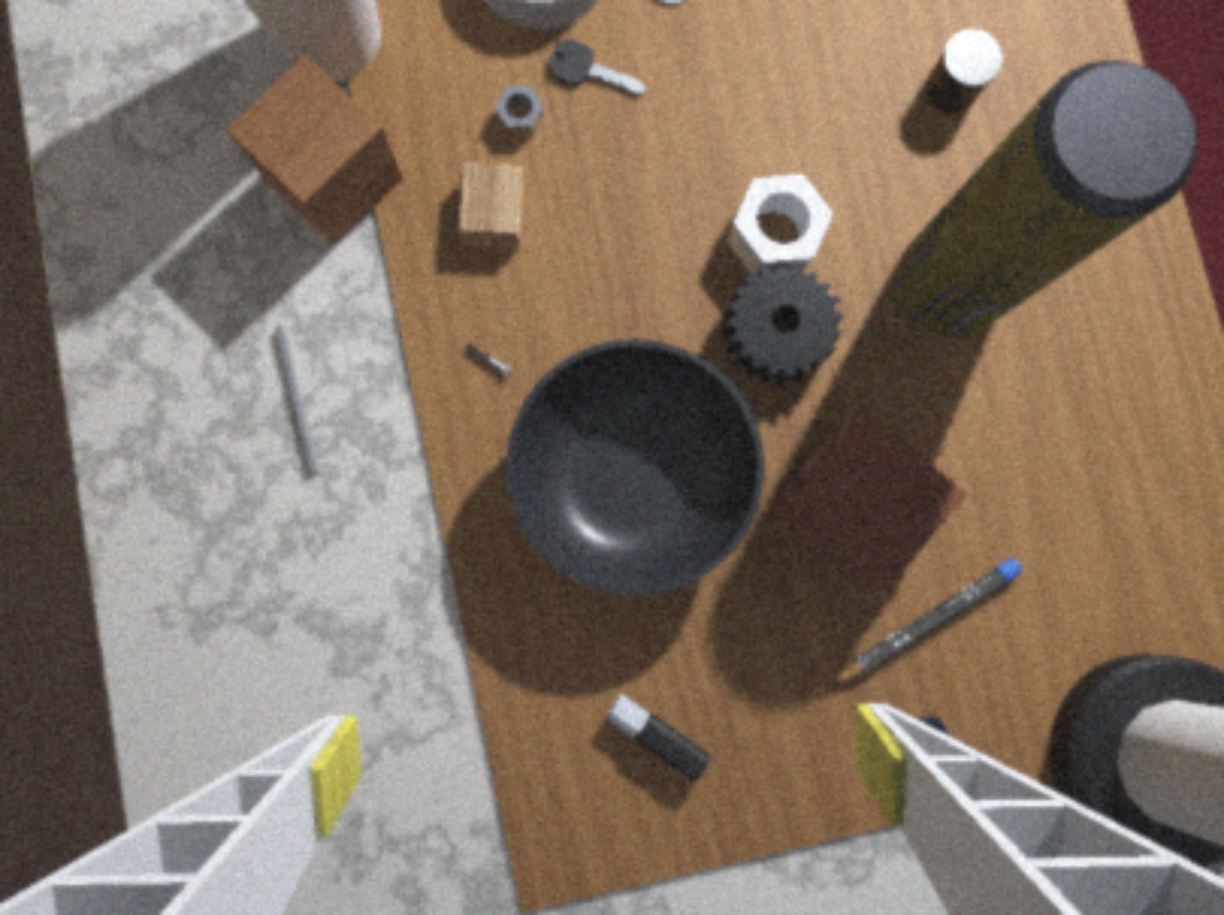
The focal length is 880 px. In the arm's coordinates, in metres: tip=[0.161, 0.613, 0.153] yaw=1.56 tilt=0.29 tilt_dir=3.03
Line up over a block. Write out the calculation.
Block: at (491, 203)
Where the gripper would land: (590, 662)
Error right in the image ≈ -0.040 m
Error up in the image ≈ 0.208 m
Image right, in the arm's axes = (cos(yaw), sin(yaw)) = (cos(1.56), sin(1.56)) = (0.011, 1.000)
Image up, in the arm's axes = (-sin(yaw), cos(yaw)) = (-1.000, 0.011)
Move = error right × image right + error up × image up = -0.040 × (0.011, 1.000) + 0.208 × (-1.000, 0.011) = (-0.208, -0.038) m
New position = tip + move = (0.161, 0.613) + (-0.208, -0.038) = (-0.047, 0.575) m
Distance to move = √((-0.208)² + (-0.038)²) = 0.211 m
Lined up before moving (within 0.02 m)? 0.211 ≥ 0.02, so no
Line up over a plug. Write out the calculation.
Plug: at (660, 738)
Where the gripper would land: (590, 662)
Error right in the image ≈ 0.029 m
Error up in the image ≈ -0.032 m
Image right, in the arm's axes = (cos(yaw), sin(yaw)) = (cos(1.56), sin(1.56)) = (0.011, 1.000)
Image up, in the arm's axes = (-sin(yaw), cos(yaw)) = (-1.000, 0.011)
Move = error right × image right + error up × image up = 0.029 × (0.011, 1.000) + (-0.032) × (-1.000, 0.011) = (0.032, 0.029) m
New position = tip + move = (0.161, 0.613) + (0.032, 0.029) = (0.193, 0.642) m
Distance to move = √(0.032² + 0.029²) = 0.043 m
Lined up before moving (within 0.02 m)? 0.043 ≥ 0.02, so no
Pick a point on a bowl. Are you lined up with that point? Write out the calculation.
Bowl: at (636, 466)
Where the gripper would land: (590, 662)
Error right in the image ≈ 0.022 m
Error up in the image ≈ 0.088 m
Image right, in the arm's axes = (cos(yaw), sin(yaw)) = (cos(1.56), sin(1.56)) = (0.011, 1.000)
Image up, in the arm's axes = (-sin(yaw), cos(yaw)) = (-1.000, 0.011)
Move = error right × image right + error up × image up = 0.022 × (0.011, 1.000) + 0.088 × (-1.000, 0.011) = (-0.088, 0.023) m
New position = tip + move = (0.161, 0.613) + (-0.088, 0.023) = (0.073, 0.636) m
Distance to move = √((-0.088)² + 0.023²) = 0.091 m
Lined up (within 0.02 m)? 0.091 ≥ 0.02, so no
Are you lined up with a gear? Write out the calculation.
Gear: at (796, 312)
Where the gripper would land: (590, 662)
Error right in the image ≈ 0.095 m
Error up in the image ≈ 0.154 m
Image right, in the arm's axes = (cos(yaw), sin(yaw)) = (cos(1.56), sin(1.56)) = (0.011, 1.000)
Image up, in the arm's axes = (-sin(yaw), cos(yaw)) = (-1.000, 0.011)
Move = error right × image right + error up × image up = 0.095 × (0.011, 1.000) + 0.154 × (-1.000, 0.011) = (-0.153, 0.097) m
New position = tip + move = (0.161, 0.613) + (-0.153, 0.097) = (0.008, 0.710) m
Distance to move = √((-0.153)² + 0.097²) = 0.181 m
Lined up (within 0.02 m)? 0.181 ≥ 0.02, so no
